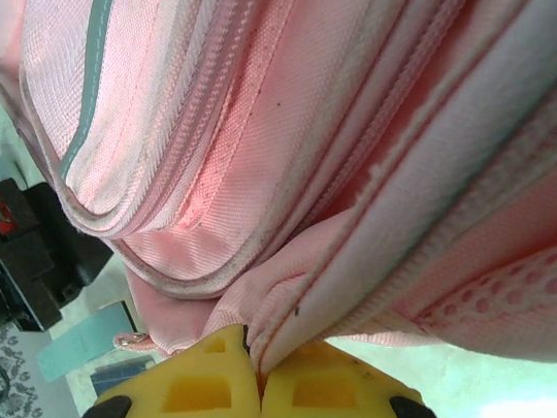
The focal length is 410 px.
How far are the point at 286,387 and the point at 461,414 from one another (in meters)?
0.135

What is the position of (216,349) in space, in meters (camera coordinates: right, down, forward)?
(-0.012, 0.028, 0.081)

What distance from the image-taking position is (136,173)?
113 millimetres

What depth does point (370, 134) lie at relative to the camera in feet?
0.298

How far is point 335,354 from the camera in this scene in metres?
0.078

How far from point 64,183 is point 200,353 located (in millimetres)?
103

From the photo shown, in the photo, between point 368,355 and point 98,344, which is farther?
point 98,344

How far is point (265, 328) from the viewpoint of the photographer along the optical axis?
0.260ft

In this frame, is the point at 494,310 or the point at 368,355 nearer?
the point at 494,310

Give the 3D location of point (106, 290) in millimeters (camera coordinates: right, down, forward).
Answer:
(-176, 84, 409)

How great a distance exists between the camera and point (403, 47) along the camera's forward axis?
0.080 m

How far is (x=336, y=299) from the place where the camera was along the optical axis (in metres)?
0.070

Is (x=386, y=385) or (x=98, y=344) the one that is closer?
(x=386, y=385)

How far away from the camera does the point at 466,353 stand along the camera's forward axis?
160mm

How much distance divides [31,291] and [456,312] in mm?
171

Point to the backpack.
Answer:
(271, 101)

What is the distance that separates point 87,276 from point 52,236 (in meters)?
0.027

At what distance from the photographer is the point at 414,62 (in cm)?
8.1
